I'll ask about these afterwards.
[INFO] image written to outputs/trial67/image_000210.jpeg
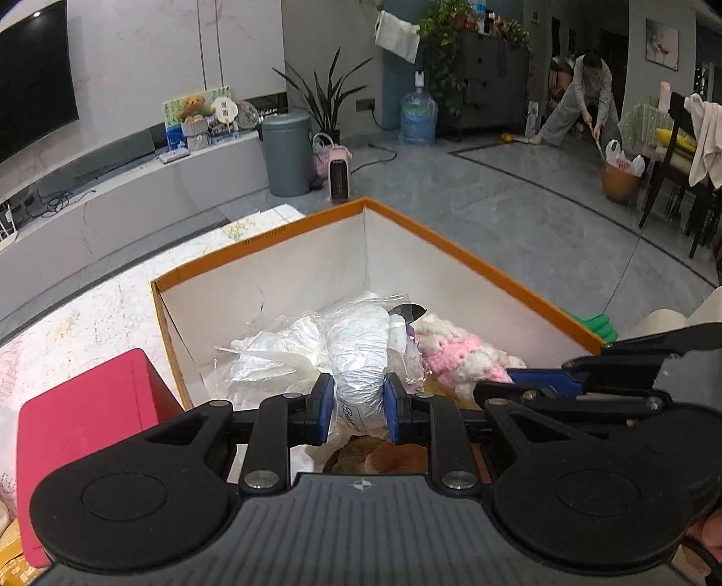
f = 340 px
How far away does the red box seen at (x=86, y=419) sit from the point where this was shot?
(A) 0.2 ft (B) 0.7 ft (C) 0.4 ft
C
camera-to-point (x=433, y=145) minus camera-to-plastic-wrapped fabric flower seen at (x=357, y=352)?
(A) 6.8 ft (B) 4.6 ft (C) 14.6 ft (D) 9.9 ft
A
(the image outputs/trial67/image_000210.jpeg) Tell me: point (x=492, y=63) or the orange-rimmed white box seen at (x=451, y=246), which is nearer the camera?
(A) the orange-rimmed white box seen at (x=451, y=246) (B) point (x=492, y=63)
A
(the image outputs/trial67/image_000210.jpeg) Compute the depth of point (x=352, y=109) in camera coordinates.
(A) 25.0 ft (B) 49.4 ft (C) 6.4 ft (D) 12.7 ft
C
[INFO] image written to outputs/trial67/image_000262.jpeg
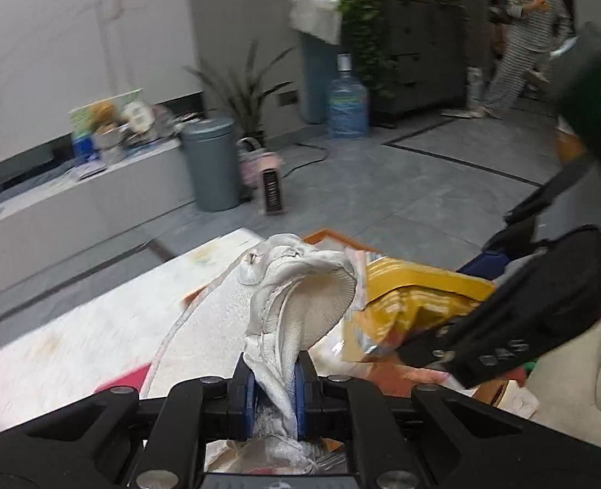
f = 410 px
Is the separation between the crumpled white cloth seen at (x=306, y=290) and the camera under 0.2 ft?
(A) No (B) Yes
A
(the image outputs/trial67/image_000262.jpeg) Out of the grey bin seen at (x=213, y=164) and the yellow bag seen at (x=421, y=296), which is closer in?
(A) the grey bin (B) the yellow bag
B
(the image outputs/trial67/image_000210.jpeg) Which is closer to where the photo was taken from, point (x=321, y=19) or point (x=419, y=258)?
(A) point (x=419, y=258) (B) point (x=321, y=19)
A
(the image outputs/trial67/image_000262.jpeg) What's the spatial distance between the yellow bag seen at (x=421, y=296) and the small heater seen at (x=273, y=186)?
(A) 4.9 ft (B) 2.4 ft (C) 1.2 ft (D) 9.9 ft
A
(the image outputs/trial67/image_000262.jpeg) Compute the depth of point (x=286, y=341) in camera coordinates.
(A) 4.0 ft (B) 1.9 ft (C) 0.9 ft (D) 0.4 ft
D
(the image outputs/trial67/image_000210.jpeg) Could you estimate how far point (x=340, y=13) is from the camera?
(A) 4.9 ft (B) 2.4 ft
A
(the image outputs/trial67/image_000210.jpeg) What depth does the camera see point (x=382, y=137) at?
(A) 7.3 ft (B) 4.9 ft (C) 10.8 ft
A
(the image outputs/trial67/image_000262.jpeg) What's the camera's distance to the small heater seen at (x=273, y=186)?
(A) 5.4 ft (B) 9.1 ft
A
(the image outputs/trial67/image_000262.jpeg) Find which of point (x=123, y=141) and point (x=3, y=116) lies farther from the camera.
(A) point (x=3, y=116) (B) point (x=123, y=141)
B
